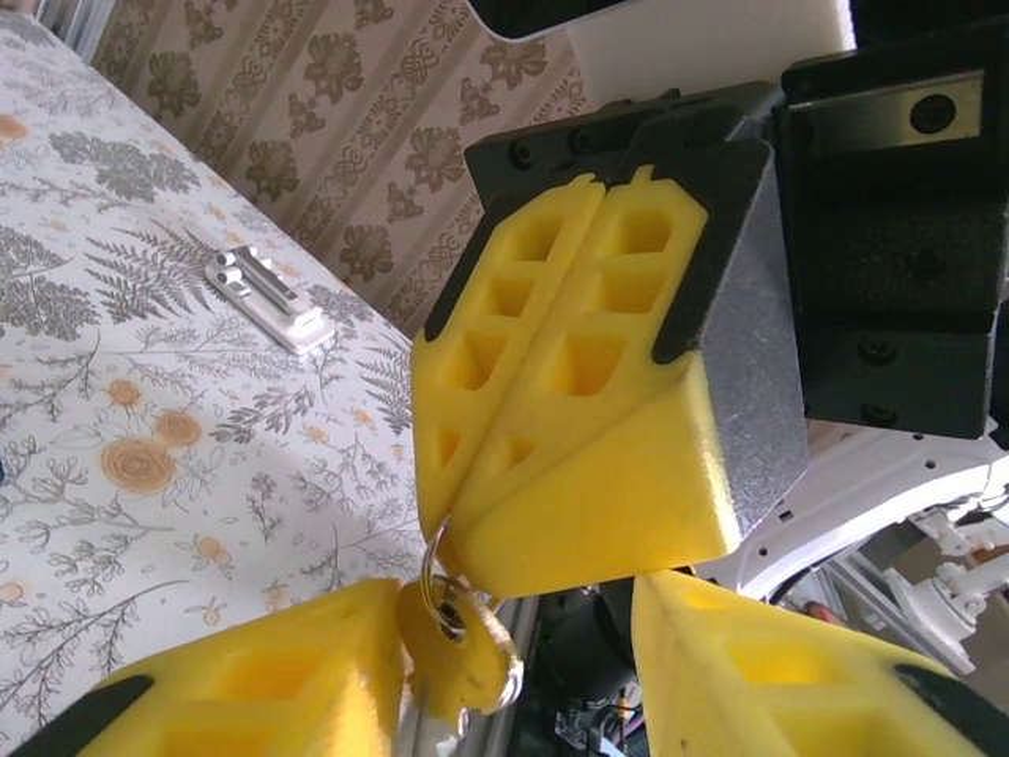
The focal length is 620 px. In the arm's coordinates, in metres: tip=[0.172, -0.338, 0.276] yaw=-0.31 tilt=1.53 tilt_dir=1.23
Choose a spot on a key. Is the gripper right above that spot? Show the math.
Key: at (467, 663)
Going straight down, the gripper lands at: (521, 604)
Offset right in the picture ≈ -0.007 m
Offset up in the picture ≈ -0.011 m
Picture right, in the arm's axes = (cos(yaw), sin(yaw)) = (cos(-0.31), sin(-0.31)) = (0.952, -0.305)
Picture up, in the arm's axes = (-sin(yaw), cos(yaw)) = (0.305, 0.952)
Move = offset right × picture right + offset up × picture up = -0.007 × (0.952, -0.305) + (-0.011) × (0.305, 0.952) = (-0.010, -0.008) m
Goal = tip + move = (0.172, -0.338) + (-0.010, -0.008) = (0.162, -0.346) m
Distance to move = √((-0.010)² + (-0.008)²) = 0.013 m
Lined up (within 0.02 m)? 0.013 < 0.02, so yes
